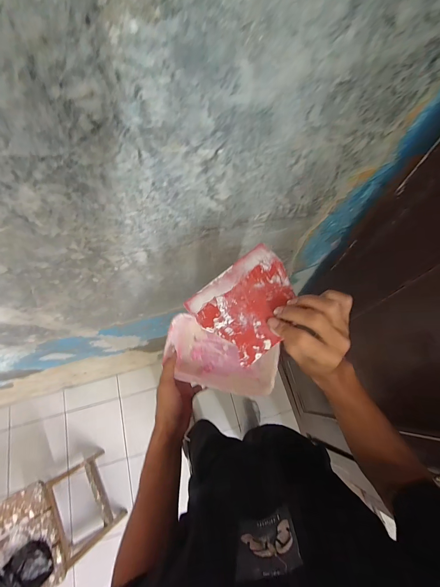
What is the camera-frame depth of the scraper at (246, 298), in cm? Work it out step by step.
Edges: (200, 327), (282, 262)
Physical size parallel to the image plane ≈ 12.4 cm
Size in the image = √((282 - 200)² + (327 - 262)²) = 105 px
Focal length ≈ 270 px
Depth = focal length · physical size / size in the image = 270 · 12.4 / 105 = 31.9 cm
